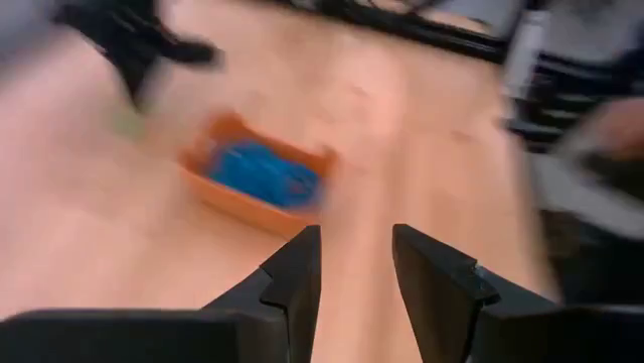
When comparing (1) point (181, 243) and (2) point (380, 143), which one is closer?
(1) point (181, 243)

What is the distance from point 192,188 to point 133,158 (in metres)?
0.10

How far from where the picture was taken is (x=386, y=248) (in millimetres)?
360

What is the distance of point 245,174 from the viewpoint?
13.44 inches

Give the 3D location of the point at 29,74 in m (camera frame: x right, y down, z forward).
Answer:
(-0.375, -0.140, 0.410)

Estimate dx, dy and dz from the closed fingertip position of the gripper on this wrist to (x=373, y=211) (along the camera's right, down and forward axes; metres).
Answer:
(0.048, 0.012, 0.278)

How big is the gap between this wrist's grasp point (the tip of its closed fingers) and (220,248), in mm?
245

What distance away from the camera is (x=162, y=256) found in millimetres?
307

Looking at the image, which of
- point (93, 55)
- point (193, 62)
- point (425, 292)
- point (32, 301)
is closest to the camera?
point (425, 292)

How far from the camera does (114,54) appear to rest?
348mm

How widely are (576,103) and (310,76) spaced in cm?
56.2

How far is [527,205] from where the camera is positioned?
447 mm

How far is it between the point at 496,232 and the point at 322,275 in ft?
0.76

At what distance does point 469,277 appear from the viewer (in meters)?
0.07

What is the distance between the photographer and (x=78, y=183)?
13.16 inches

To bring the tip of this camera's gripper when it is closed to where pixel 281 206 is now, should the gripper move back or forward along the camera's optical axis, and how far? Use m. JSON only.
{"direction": "forward", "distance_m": 0.242}

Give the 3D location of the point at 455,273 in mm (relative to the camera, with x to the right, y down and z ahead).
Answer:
(28, 19, 70)

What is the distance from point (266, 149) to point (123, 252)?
175mm

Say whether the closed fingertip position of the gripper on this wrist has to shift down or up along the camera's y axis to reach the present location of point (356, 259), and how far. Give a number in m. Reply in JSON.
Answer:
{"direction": "down", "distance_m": 0.060}

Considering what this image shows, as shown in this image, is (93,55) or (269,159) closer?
(269,159)

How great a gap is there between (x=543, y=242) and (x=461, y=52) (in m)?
0.42

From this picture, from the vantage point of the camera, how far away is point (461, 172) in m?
0.46

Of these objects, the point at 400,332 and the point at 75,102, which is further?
the point at 75,102

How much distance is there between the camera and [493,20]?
2.606 feet

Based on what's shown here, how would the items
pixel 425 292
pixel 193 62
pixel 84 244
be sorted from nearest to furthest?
pixel 425 292 → pixel 84 244 → pixel 193 62

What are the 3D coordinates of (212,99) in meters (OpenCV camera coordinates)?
(-0.154, -0.117, 0.447)

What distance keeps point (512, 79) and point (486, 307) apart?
0.75 metres
